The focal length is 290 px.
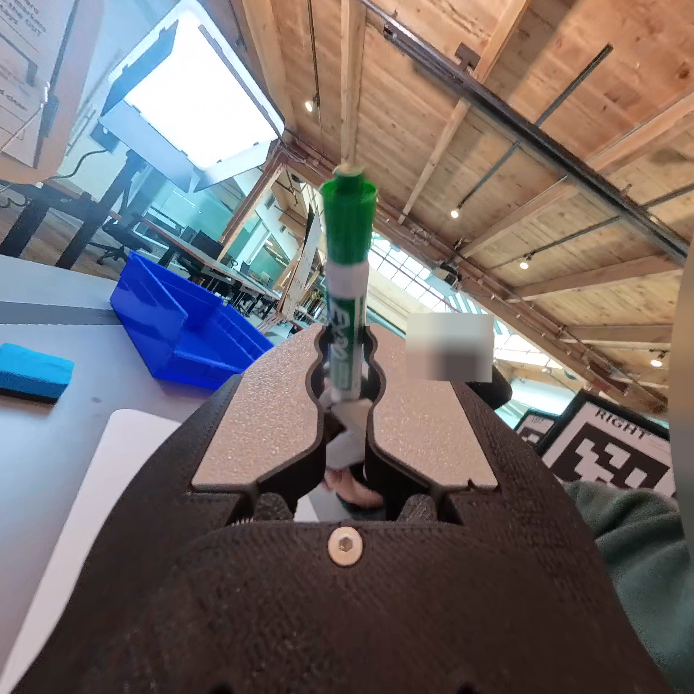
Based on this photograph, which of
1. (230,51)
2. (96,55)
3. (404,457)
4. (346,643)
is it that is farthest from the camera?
(96,55)

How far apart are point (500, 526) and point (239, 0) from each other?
530.4 cm

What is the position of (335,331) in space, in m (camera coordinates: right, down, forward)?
(-0.005, -0.007, 0.127)

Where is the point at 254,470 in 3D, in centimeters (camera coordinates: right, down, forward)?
(-2.1, 2.8, 6.6)

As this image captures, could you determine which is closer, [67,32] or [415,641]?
[415,641]

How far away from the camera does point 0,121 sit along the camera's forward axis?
0.24 metres

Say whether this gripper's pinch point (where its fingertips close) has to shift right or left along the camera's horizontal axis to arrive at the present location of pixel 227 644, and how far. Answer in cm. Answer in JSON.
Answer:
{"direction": "left", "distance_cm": 1.6}

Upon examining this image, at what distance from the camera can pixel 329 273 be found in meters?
0.11

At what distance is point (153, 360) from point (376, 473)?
439mm

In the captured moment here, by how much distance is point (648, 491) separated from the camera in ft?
1.06

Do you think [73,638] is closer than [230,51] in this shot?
Yes

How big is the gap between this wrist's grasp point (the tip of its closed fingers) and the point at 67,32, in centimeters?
40.7

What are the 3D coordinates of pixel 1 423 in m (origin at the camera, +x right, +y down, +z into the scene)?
(-0.257, 0.057, 0.217)

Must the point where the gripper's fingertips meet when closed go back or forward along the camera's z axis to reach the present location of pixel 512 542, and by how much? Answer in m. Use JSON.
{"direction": "back", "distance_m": 0.090}

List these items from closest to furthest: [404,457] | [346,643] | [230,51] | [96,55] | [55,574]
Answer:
[346,643] < [404,457] < [55,574] < [230,51] < [96,55]

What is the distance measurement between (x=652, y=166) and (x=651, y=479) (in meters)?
3.05

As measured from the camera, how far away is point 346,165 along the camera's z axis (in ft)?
0.28

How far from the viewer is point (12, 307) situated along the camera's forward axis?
0.35 meters

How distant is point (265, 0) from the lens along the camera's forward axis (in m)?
3.14

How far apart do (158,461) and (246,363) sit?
1.793ft

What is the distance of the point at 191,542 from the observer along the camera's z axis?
0.05 meters

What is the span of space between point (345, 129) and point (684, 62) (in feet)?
10.45

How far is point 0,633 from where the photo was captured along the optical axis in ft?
0.43

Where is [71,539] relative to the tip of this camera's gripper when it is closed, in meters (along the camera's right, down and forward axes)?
(-0.168, 0.127, 0.034)

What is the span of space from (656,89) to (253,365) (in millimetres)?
3249

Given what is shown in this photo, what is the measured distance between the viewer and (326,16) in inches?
116.38

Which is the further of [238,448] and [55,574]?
[55,574]
